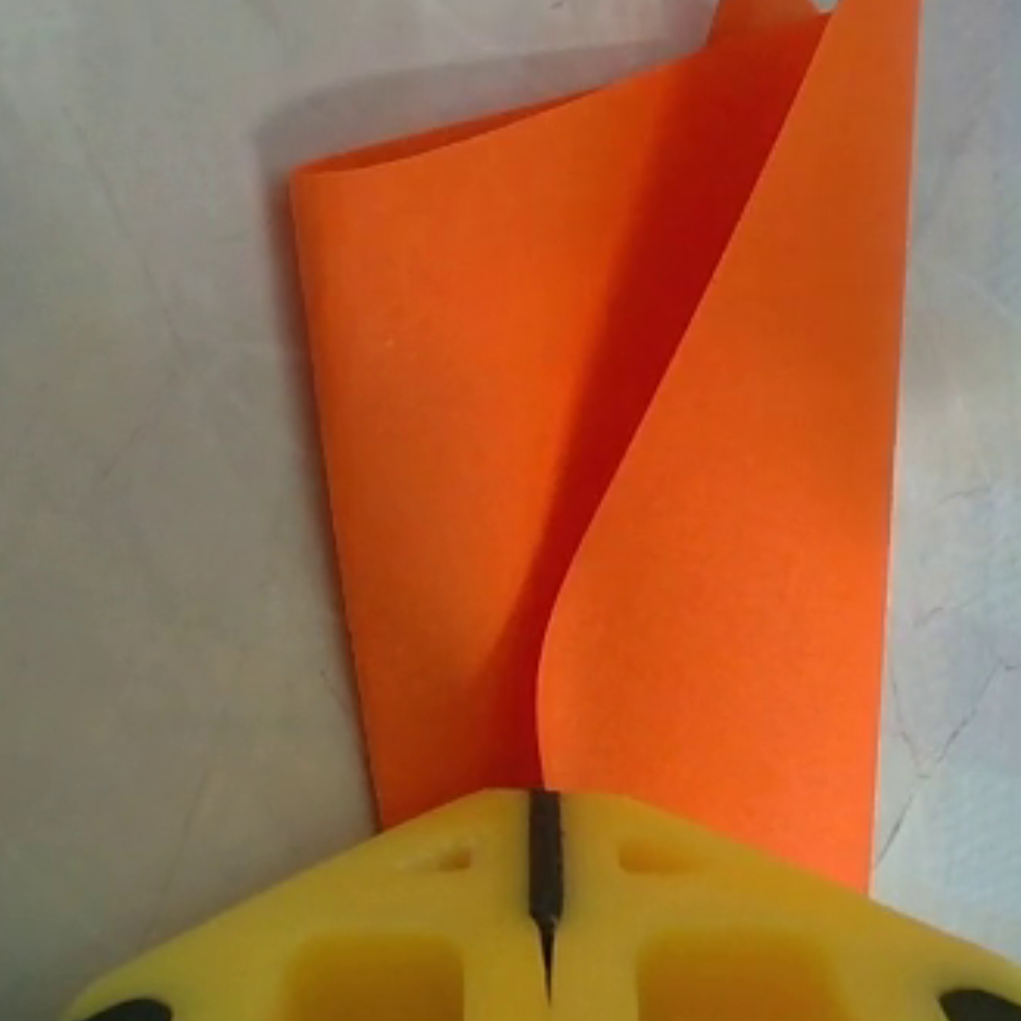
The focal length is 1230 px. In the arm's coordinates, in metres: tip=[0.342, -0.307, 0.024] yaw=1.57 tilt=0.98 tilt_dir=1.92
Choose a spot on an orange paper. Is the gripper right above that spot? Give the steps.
Orange paper: at (608, 309)
Spot straight below the gripper: (480, 836)
Offset right in the picture ≈ 0.011 m
Offset up in the picture ≈ 0.041 m
Picture right, in the arm's axes = (cos(yaw), sin(yaw)) = (cos(1.57), sin(1.57)) = (0.001, 1.000)
Picture up, in the arm's axes = (-sin(yaw), cos(yaw)) = (-1.000, 0.001)
Move = offset right * picture right + offset up * picture up = 0.011 * (0.001, 1.000) + 0.041 * (-1.000, 0.001) = (-0.041, 0.011) m
New position = tip + move = (0.342, -0.307) + (-0.041, 0.011) = (0.301, -0.296) m
Distance to move = sqrt((-0.041)^2 + 0.011^2) = 0.042 m
Lined up (within 0.02 m)? 0.042 >= 0.02, so no
